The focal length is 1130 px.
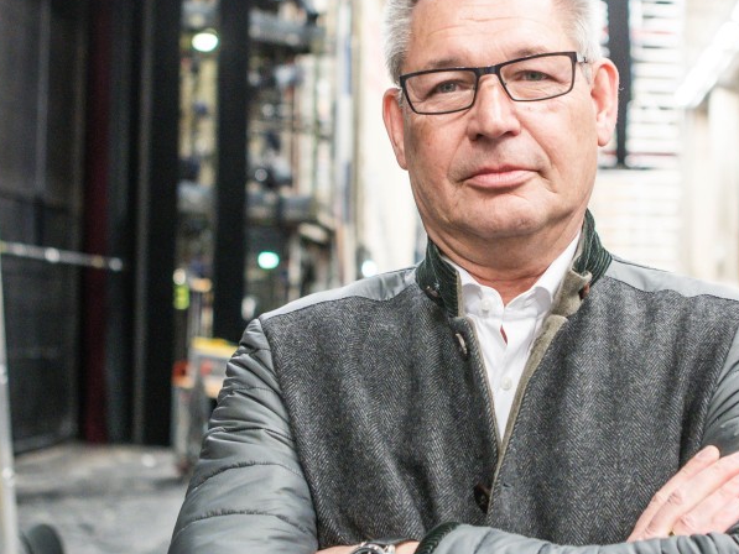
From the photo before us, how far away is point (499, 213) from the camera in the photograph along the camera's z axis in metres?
1.33

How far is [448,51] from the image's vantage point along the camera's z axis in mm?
1325

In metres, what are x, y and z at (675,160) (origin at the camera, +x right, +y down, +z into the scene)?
(5.46, -2.09, 19.86)

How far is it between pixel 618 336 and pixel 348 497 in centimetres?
37

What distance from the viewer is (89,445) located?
11221 millimetres

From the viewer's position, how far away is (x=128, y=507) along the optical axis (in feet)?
25.3

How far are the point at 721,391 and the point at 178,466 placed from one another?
27.0ft

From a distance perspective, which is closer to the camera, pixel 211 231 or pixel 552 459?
pixel 552 459

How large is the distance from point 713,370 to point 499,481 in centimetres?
29

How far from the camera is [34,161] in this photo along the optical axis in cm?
1026

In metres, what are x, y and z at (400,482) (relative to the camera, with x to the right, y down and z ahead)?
(0.04, 0.23, 1.29)

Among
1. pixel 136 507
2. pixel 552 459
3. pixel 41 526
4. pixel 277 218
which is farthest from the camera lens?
pixel 277 218

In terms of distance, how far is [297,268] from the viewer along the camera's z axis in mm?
9553

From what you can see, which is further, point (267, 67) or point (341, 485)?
point (267, 67)

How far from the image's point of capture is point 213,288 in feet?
28.9

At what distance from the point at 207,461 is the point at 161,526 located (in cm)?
590

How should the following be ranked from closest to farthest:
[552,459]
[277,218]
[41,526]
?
[552,459] → [41,526] → [277,218]

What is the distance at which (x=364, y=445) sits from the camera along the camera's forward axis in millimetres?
1309

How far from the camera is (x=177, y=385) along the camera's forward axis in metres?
9.33

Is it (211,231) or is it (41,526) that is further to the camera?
(211,231)

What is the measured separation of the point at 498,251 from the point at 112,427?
34.1 ft

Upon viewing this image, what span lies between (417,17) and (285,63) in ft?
27.3

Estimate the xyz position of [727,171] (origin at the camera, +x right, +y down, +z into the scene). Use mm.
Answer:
(6092, -1802, 18871)
